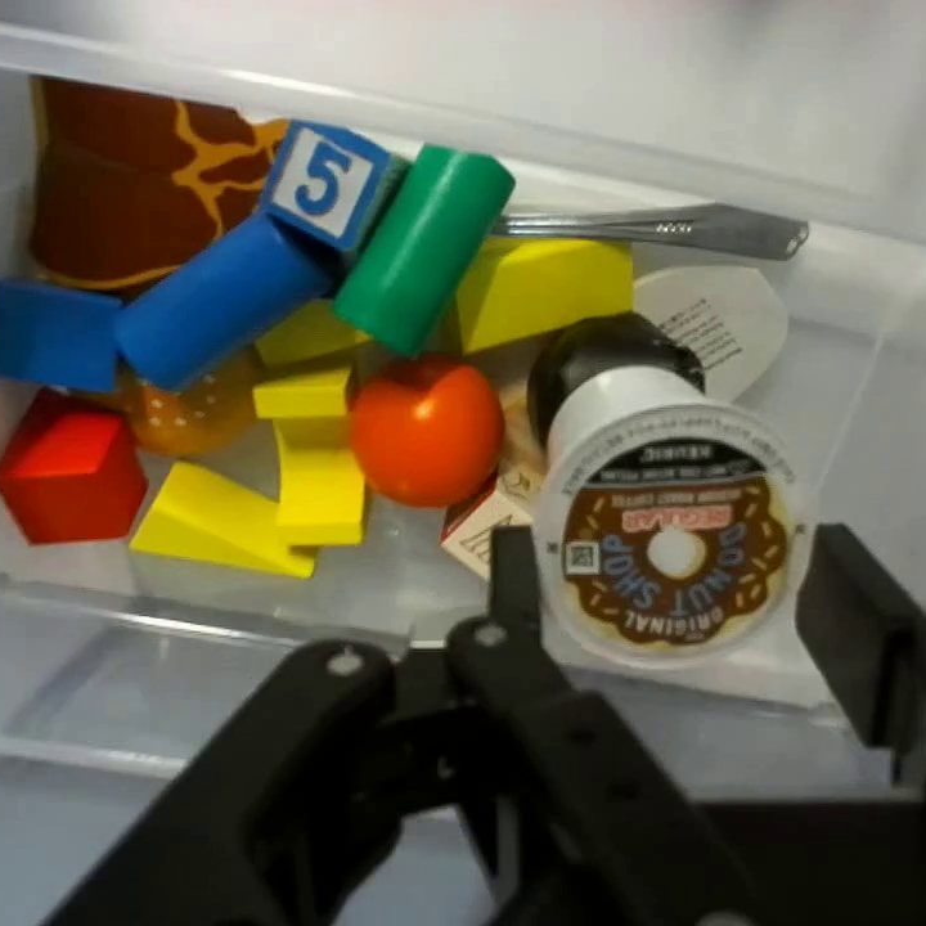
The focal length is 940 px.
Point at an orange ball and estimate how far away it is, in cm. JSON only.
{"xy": [427, 419], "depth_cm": 29.4}
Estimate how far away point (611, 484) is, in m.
0.17
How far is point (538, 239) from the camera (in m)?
0.29
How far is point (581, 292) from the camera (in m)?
0.30
